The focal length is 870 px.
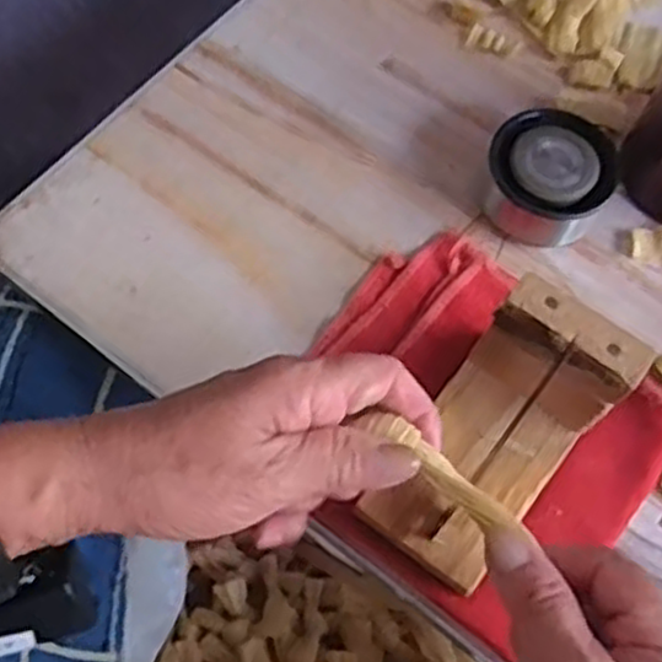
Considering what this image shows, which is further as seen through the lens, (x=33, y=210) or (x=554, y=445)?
(x=33, y=210)

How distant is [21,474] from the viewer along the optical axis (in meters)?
0.28

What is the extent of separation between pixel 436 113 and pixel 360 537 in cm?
24.6

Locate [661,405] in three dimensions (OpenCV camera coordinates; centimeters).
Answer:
(15.4, 3.5, 41.5)

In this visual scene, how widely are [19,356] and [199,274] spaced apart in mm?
99

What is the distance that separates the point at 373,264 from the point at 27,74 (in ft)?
1.52

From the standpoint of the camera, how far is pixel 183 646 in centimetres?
62.3

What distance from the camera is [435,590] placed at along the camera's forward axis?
37.9cm

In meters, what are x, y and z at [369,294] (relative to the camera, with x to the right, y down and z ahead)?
(0.019, -0.018, 0.441)

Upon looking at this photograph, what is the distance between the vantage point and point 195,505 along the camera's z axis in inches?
11.46

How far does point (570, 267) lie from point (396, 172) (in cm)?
10.6

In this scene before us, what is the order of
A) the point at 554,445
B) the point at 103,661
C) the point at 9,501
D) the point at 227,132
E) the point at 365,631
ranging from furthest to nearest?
the point at 365,631
the point at 227,132
the point at 103,661
the point at 554,445
the point at 9,501

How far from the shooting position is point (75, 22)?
2.539 ft

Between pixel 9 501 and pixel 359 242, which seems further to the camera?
pixel 359 242

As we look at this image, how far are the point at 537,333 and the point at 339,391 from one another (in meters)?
0.09

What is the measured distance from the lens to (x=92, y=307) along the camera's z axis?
426 mm

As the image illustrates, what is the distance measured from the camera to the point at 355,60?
0.51 m

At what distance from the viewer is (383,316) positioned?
43.4 centimetres

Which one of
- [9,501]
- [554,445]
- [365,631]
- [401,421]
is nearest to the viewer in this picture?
[9,501]

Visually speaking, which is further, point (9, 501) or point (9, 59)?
point (9, 59)

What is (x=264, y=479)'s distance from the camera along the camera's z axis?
29.6cm

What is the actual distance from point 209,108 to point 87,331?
0.493 ft

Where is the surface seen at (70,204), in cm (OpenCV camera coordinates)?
(-13.7, -6.7, 45.5)
